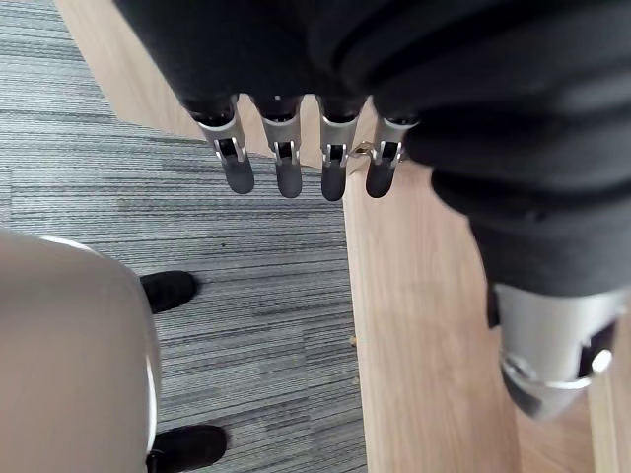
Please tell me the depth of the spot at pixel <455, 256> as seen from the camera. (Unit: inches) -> 27.6 inches.
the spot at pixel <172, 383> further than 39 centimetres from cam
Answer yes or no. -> Yes.
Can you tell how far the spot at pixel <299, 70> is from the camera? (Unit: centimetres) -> 6.1 centimetres.
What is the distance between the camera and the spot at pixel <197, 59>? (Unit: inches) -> 2.4 inches.
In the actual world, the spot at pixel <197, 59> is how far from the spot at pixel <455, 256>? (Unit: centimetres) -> 72.4 centimetres.
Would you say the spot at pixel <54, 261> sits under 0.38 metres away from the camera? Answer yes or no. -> Yes.
